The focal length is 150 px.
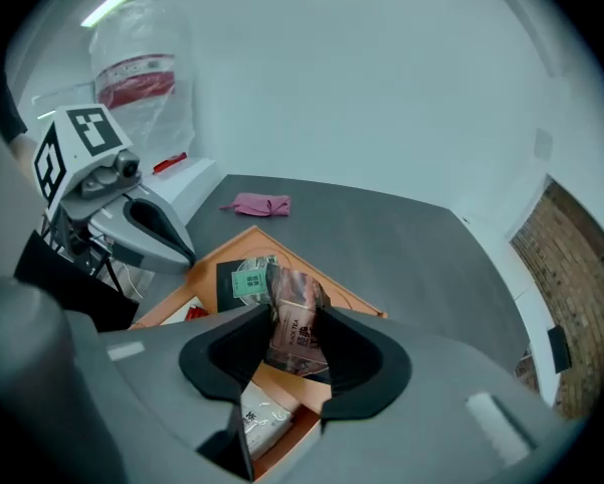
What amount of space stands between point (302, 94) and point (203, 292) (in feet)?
1.820

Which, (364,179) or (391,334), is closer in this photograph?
(391,334)

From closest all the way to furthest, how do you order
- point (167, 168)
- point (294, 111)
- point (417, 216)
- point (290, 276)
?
1. point (290, 276)
2. point (167, 168)
3. point (294, 111)
4. point (417, 216)

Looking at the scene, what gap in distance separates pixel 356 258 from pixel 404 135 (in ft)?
1.611

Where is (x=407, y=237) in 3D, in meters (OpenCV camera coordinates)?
(0.317, -0.009, 0.409)

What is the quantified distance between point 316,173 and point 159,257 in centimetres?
54.9

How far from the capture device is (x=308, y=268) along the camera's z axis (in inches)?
8.39

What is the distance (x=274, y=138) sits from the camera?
0.448 metres

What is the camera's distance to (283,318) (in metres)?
0.097

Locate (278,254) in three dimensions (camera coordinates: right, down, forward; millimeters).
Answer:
(-34, 18, 226)

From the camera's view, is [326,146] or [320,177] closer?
[326,146]

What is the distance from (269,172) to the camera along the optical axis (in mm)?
539

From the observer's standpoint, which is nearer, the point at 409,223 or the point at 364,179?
the point at 409,223

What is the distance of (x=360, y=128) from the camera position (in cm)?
41.7

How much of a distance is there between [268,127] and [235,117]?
0.119 m

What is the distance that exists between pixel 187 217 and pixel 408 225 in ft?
2.178

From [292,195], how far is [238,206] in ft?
0.584

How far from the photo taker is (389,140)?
43.8 centimetres

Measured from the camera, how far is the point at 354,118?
0.395m

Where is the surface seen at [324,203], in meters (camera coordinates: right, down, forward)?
(0.070, -0.119, 0.465)

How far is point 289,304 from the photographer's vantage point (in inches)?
3.88

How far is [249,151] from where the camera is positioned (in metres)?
0.477

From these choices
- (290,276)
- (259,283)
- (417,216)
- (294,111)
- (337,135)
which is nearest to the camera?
(290,276)
